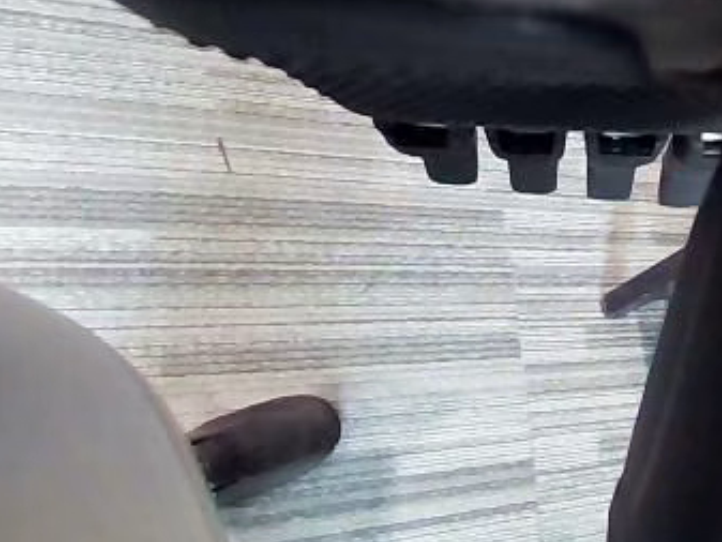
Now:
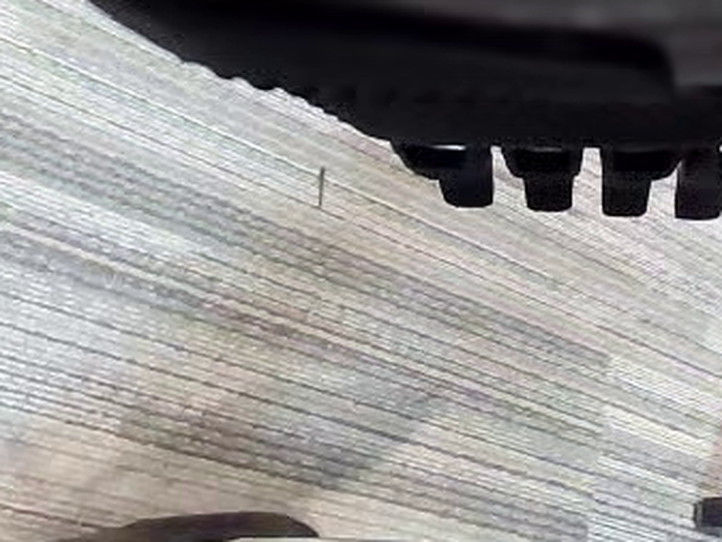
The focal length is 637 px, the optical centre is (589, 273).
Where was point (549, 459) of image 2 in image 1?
[478, 300]
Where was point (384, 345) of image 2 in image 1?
[322, 259]
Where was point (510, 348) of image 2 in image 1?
[421, 230]
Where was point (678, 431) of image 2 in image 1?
[578, 250]
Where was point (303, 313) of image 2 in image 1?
[251, 255]
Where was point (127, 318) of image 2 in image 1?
[129, 297]
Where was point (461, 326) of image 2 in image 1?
[376, 226]
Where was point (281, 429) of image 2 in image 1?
[270, 337]
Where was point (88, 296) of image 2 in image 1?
[96, 291]
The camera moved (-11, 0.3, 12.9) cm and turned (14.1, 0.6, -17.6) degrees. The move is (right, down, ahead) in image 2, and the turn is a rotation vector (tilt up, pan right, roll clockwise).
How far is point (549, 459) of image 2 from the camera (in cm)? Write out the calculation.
Same point in image 1: (478, 300)
Lens distortion: small
Corrected for the turn = (478, 300) rotated by (-14.1, -0.6, 17.6) degrees = (440, 422)
Disparity in x = 440 - 549 = -109 px
Pixels from centre = 440 - 589 = -149 px
Depth = (focal length * move right - pixels from centre * move ahead) / disparity = (637 * (-11) - (-149) * 12.9) / (-109) = (-7007 - (-1922.1)) / (-109) = -5084.9 / (-109) = 46.7 cm
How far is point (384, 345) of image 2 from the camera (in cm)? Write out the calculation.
Same point in image 1: (322, 259)
Lens distortion: small
Corrected for the turn = (322, 259) rotated by (-14.1, -0.6, 17.6) degrees = (305, 332)
Disparity in x = 305 - 384 = -79 px
Pixels from centre = 305 - 589 = -284 px
Depth = (focal length * move right - pixels from centre * move ahead) / disparity = (637 * (-11) - (-284) * 12.9) / (-79) = (-7007 - (-3663.6)) / (-79) = -3343.4 / (-79) = 42.3 cm
